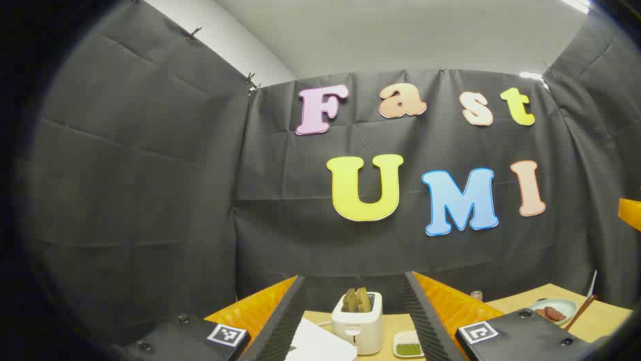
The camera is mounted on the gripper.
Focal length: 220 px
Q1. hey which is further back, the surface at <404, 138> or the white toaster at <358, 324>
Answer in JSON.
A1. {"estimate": "surface at <404, 138>"}

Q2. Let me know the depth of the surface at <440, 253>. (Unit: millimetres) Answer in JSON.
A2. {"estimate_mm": 777}

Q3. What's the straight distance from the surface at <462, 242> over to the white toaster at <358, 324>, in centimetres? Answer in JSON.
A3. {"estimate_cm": 60.4}

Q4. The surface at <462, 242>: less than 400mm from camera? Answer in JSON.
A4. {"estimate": false}

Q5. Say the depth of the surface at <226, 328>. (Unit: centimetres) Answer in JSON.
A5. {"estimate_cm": 7.7}

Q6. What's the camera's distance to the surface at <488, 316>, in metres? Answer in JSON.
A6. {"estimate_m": 0.063}

